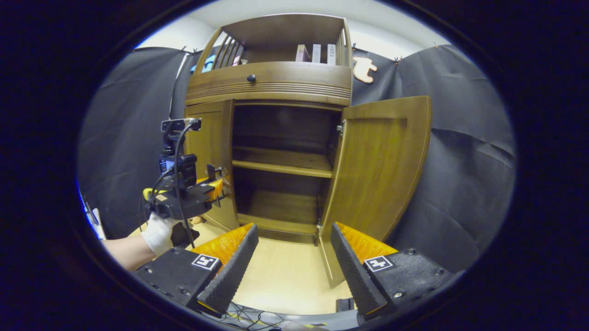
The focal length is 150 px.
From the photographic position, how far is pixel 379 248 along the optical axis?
3.27 inches

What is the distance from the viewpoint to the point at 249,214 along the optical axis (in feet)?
2.036

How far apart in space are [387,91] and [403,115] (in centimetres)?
104.1

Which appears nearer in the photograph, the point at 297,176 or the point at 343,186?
the point at 343,186

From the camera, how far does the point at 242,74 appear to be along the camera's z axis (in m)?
0.345

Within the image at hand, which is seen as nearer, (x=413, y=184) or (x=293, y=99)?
(x=413, y=184)

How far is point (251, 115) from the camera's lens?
73.4 cm

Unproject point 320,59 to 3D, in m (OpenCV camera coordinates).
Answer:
(0.118, -0.598, 0.502)

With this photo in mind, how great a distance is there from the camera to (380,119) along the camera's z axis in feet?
0.661

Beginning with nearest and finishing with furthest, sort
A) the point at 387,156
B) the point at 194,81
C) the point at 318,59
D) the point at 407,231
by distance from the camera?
the point at 387,156 < the point at 194,81 < the point at 318,59 < the point at 407,231

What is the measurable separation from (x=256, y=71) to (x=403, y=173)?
0.469 metres

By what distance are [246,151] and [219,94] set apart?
322 millimetres

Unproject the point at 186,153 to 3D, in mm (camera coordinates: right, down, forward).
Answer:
(-413, -67, 435)

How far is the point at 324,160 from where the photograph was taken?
1.995 feet

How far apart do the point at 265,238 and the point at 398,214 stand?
0.574 meters

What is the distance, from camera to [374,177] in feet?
0.724

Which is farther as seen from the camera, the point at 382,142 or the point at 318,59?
the point at 318,59

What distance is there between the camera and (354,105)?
2.806 feet

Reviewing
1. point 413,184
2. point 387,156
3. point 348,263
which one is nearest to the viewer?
point 348,263

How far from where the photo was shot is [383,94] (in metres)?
0.814

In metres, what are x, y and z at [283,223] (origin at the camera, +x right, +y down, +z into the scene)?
(-0.053, 0.263, 0.580)

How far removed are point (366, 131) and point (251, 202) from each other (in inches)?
25.66

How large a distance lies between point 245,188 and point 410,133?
85.1 cm
